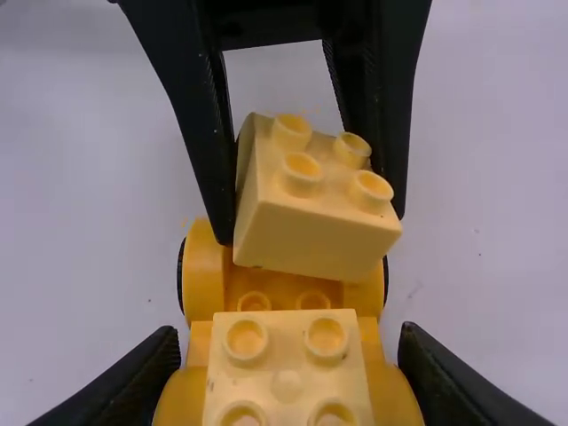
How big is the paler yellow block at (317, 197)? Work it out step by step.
True size ≈ 3.5 cm
Endpoints: (237, 193), (389, 202)
Size in the image = √((389 − 237)² + (202 − 193)²) = 152 px
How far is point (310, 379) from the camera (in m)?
0.067
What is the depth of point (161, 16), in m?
0.068
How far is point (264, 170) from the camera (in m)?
0.073
